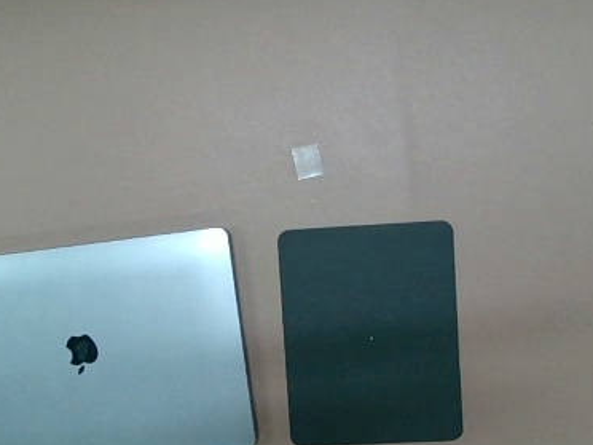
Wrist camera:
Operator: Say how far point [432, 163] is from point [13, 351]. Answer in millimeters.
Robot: approximately 436 millimeters
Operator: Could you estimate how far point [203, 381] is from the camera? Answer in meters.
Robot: approximately 0.579 meters
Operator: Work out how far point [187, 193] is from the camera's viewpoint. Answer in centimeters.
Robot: approximately 58.7 centimeters
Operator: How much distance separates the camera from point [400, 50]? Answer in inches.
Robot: approximately 22.3 inches
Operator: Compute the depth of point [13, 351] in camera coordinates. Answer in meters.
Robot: approximately 0.595 meters
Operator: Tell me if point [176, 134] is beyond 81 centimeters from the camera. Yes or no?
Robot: no
